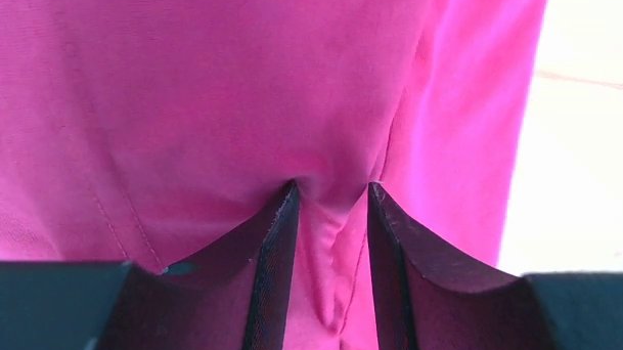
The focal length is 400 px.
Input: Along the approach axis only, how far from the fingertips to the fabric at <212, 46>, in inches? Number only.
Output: 0.6
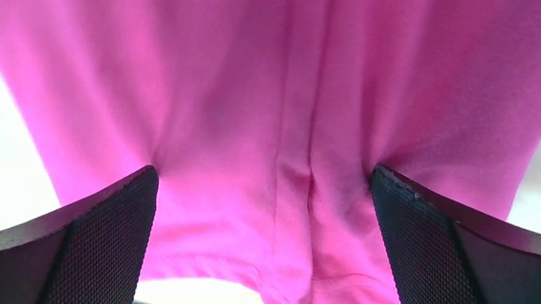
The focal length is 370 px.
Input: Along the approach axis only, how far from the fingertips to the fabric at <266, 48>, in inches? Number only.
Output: 0.6
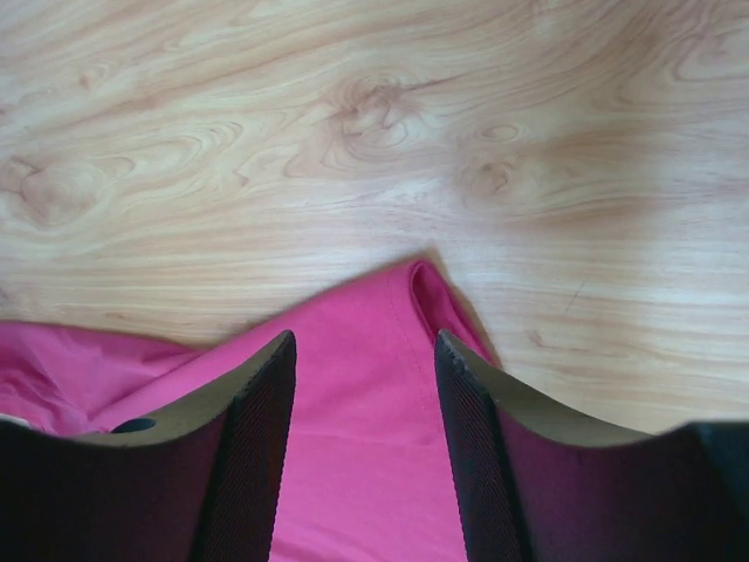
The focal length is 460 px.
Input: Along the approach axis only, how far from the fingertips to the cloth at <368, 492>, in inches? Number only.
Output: 0.4
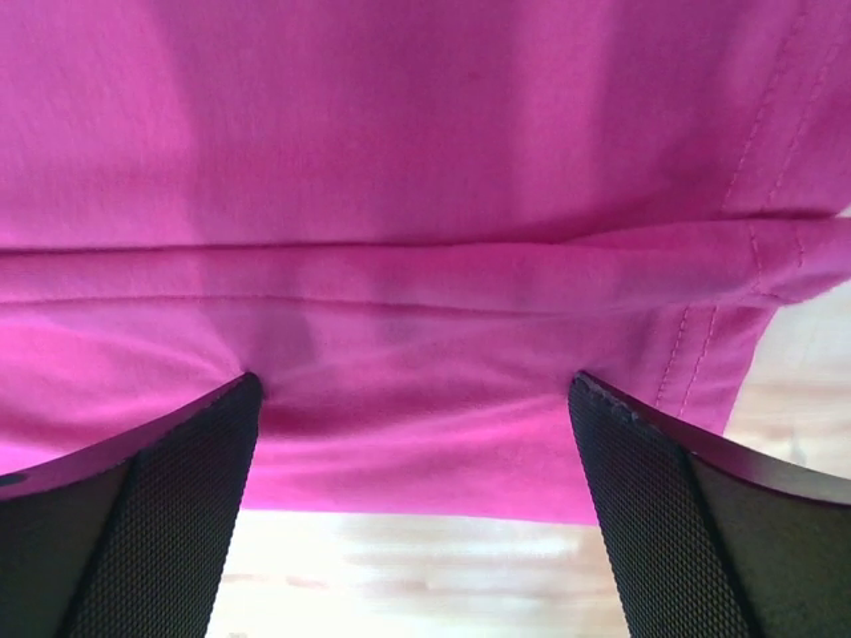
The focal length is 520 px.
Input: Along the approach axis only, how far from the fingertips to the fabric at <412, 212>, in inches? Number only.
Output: 0.4
